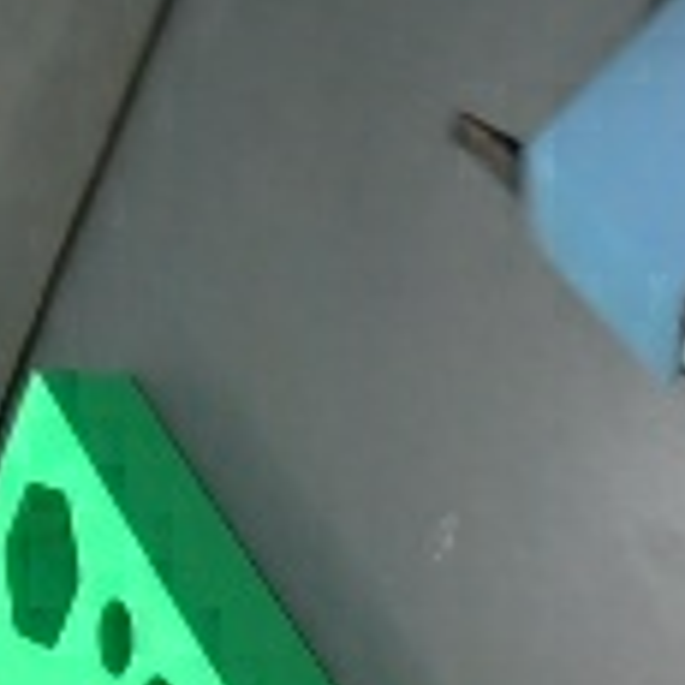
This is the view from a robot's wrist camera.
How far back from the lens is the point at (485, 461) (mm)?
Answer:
I'd say 330 mm.
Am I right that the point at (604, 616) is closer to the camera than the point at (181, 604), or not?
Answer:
Yep
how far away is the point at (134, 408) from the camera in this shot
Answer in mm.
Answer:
Roughly 431 mm.
